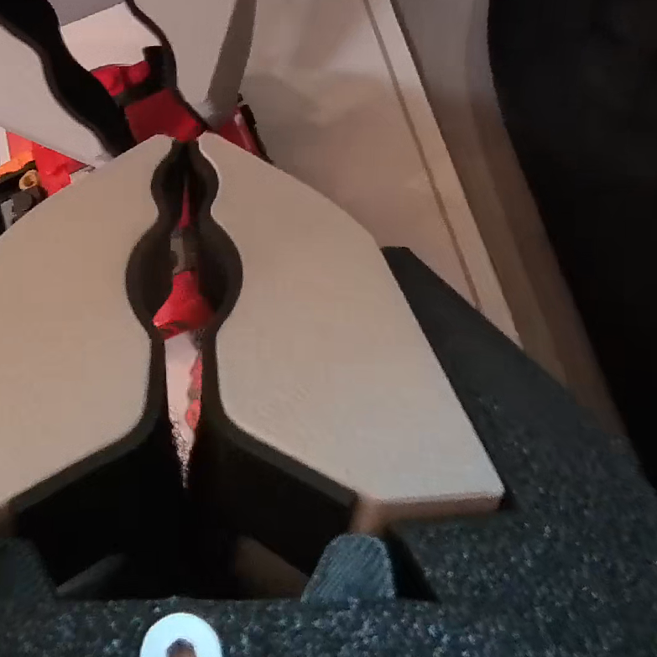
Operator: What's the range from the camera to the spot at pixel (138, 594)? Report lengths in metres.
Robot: 0.169 m
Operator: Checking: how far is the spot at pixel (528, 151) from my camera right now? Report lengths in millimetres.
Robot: 162 mm
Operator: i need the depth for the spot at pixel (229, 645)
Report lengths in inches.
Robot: 2.2 in
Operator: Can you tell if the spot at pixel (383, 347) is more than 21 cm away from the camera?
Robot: No
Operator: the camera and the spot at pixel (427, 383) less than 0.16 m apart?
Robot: Yes
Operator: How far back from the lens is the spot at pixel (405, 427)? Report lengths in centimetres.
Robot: 7.8 cm
